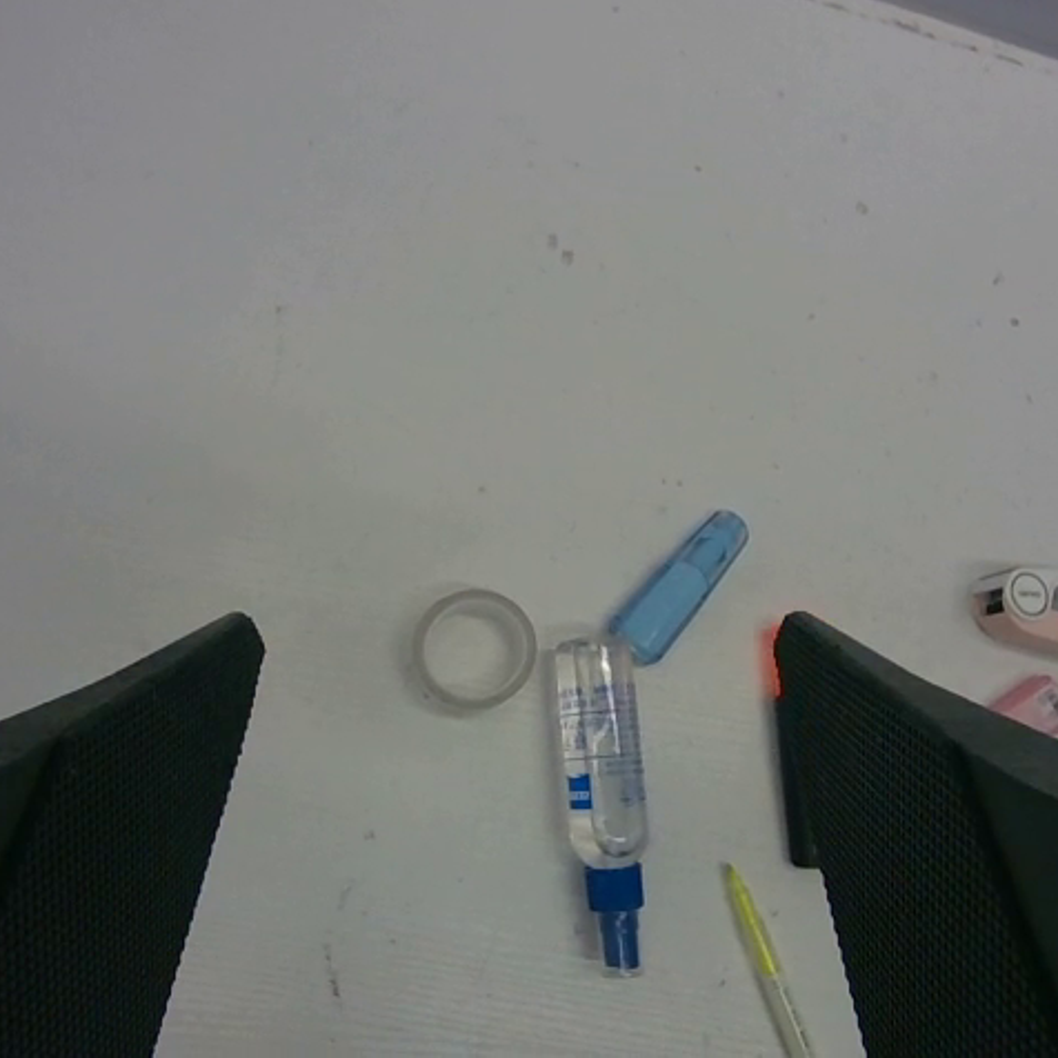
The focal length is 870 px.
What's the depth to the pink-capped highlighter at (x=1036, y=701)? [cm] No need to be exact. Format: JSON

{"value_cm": 41}

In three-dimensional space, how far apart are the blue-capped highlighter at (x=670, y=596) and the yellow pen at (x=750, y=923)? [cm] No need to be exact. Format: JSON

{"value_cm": 14}

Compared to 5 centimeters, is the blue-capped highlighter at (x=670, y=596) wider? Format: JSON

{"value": false}

